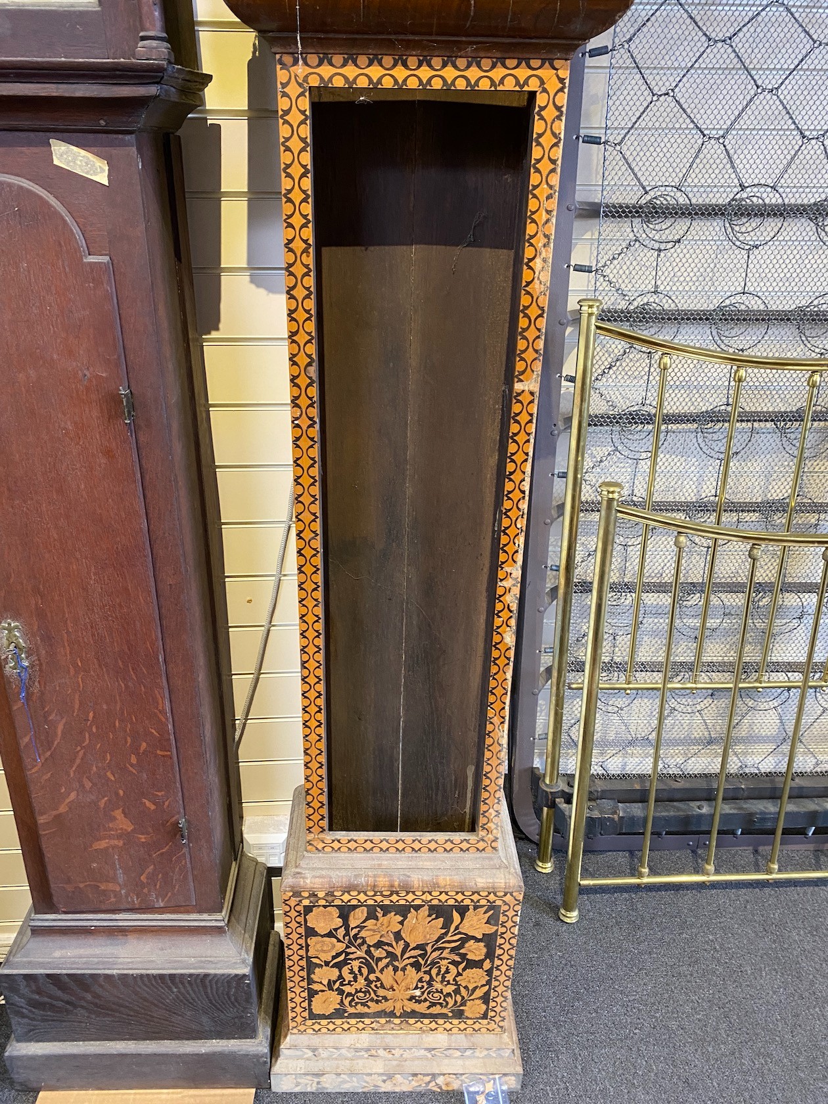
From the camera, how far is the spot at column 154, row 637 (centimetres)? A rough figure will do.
It's roughly 173 centimetres from the lens.
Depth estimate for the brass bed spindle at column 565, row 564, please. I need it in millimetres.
It's about 2126 millimetres away.
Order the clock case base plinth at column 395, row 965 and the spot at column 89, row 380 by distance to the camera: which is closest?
The spot at column 89, row 380 is closest.
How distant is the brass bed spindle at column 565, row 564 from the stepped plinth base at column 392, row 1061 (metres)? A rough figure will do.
Best guess: 0.92 metres.
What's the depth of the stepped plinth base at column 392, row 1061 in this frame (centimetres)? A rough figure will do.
The depth is 193 centimetres.
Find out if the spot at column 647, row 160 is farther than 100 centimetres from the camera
Yes
